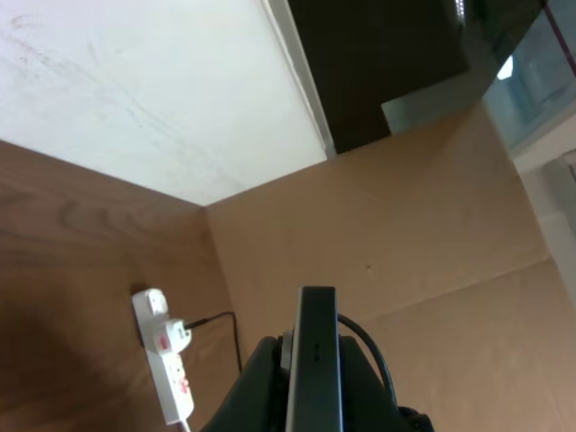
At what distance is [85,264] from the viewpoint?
0.58 m

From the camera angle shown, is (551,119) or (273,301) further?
(551,119)

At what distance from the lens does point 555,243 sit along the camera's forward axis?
9.773 ft

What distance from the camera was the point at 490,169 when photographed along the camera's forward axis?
0.95 meters

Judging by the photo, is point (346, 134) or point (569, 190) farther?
point (569, 190)

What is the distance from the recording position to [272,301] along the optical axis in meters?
1.03

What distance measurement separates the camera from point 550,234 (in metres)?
3.00

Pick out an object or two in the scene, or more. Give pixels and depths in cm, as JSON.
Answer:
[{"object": "phone", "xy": [316, 316], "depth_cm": 9.0}, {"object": "white wall", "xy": [91, 73], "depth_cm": 44.4}]

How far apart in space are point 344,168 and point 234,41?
2.007 ft

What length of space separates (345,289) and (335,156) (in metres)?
0.34

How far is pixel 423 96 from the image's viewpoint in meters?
1.02

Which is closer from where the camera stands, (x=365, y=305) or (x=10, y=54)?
(x=10, y=54)

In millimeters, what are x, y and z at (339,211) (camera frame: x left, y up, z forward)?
(-129, 11, 1024)

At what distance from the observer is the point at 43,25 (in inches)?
14.32

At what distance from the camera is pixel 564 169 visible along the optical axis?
2.85 meters

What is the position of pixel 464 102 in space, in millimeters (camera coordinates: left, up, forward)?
(-437, 280, 989)

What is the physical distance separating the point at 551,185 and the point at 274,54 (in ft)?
10.51

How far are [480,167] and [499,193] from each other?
0.08 meters
